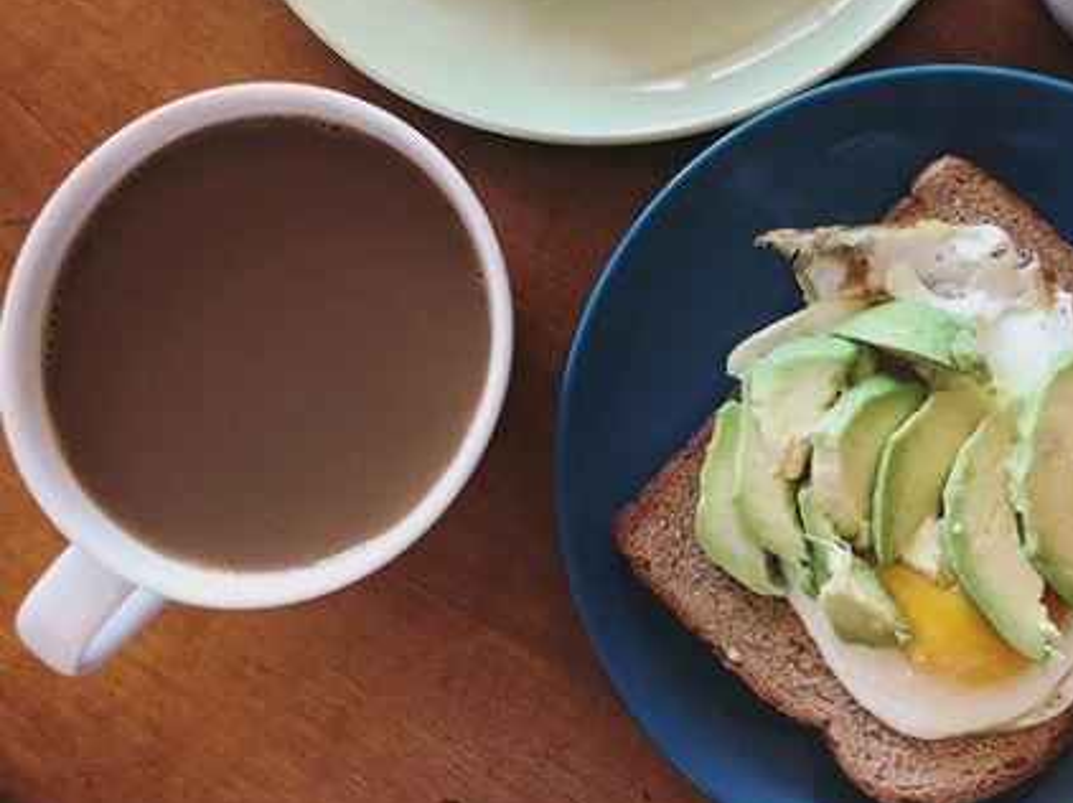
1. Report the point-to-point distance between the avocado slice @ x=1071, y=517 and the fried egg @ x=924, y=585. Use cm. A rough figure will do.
about 4 centimeters
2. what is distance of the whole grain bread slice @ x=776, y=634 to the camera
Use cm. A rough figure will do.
about 65 centimeters
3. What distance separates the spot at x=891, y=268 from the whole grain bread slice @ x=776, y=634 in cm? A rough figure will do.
about 9 centimeters
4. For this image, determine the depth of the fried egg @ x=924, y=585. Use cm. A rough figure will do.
about 62 centimeters
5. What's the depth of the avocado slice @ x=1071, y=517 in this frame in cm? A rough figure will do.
about 62 centimeters
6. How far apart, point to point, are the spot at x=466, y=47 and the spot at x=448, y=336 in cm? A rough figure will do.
about 8 centimeters
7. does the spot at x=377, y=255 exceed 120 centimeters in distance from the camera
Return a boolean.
false
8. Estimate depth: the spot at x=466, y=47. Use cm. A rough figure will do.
about 66 centimeters
